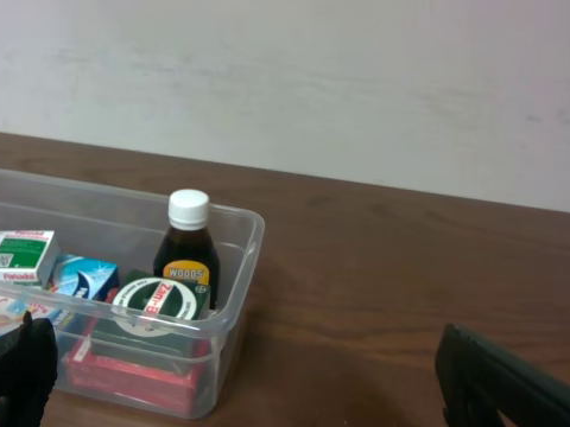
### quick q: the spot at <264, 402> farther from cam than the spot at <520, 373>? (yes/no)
yes

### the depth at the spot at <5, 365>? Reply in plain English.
The camera is separated from the spot at <5, 365> by 2.8 in.

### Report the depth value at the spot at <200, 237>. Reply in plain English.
The estimated depth of the spot at <200, 237> from the camera is 11.2 in.

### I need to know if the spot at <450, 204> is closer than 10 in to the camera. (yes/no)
no

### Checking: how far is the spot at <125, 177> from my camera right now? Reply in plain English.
The estimated depth of the spot at <125, 177> from the camera is 21.5 in.

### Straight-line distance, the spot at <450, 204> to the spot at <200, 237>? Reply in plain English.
distance from the spot at <450, 204> to the spot at <200, 237> is roughly 16.9 in

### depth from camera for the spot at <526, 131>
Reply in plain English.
The distance between the lens and the spot at <526, 131> is 22.1 in.

